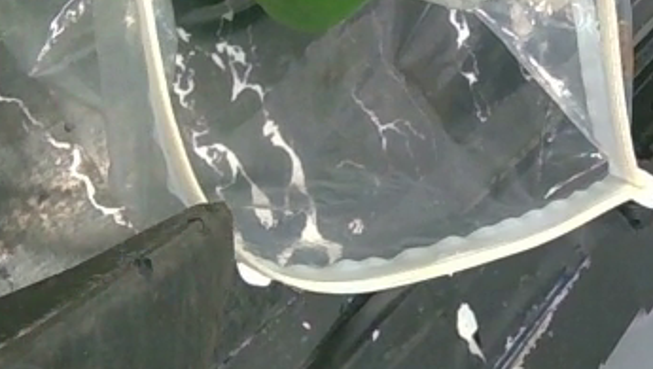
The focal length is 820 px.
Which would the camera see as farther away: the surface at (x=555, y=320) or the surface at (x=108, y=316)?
surface at (x=555, y=320)
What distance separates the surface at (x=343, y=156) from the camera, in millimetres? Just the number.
313
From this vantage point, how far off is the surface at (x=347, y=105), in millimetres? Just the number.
314
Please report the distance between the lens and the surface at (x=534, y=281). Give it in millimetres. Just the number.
386
